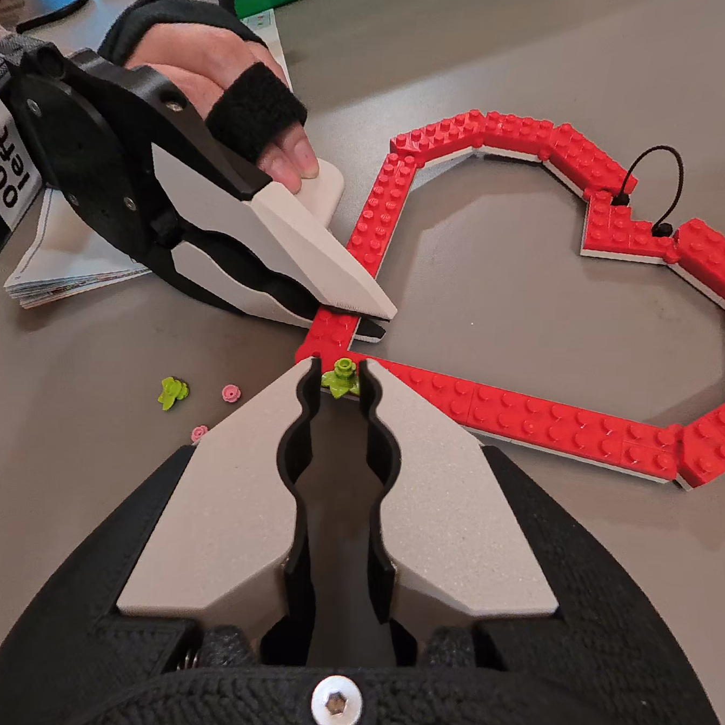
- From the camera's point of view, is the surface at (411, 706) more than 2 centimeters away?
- Yes
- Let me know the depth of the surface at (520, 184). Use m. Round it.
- 0.23 meters
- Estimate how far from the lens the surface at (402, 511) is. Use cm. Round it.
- 8 centimeters
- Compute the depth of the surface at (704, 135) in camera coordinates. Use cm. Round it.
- 22 centimeters
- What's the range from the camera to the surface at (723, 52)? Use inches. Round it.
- 10 inches
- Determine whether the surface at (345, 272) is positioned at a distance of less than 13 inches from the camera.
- Yes
